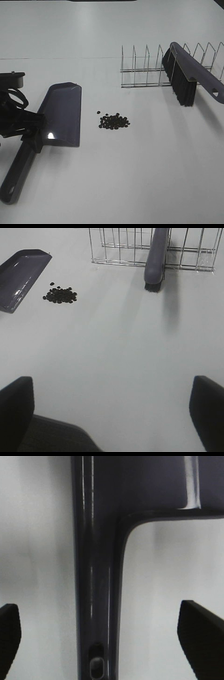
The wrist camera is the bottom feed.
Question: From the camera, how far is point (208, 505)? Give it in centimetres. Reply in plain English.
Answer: The z-distance from the camera to point (208, 505) is 15.5 centimetres.

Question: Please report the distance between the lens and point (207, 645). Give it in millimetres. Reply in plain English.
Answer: Point (207, 645) lies at roughly 98 millimetres from the camera.

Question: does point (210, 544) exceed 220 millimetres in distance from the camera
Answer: No.

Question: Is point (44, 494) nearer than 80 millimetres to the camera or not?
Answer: No.

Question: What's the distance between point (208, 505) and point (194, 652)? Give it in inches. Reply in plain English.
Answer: Straight-line distance, point (208, 505) to point (194, 652): 3.8 inches.

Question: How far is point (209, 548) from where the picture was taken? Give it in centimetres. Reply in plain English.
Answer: From where the picture was taken, point (209, 548) is about 17.4 centimetres away.

